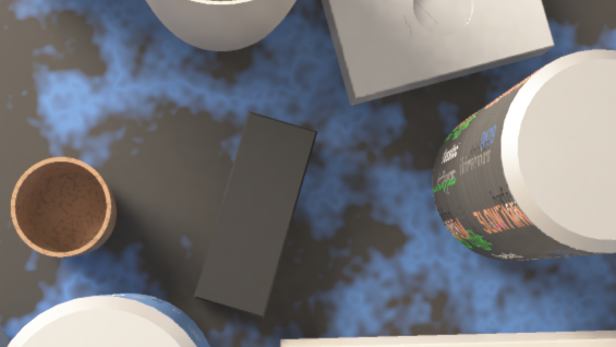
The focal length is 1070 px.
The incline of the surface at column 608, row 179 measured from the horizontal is 0°.
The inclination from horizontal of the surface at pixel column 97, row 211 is 0°.
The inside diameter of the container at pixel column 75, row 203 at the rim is 36 mm.
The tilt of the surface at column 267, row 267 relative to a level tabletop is 0°.
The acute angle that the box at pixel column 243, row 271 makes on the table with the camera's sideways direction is 74°.
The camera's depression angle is 82°.
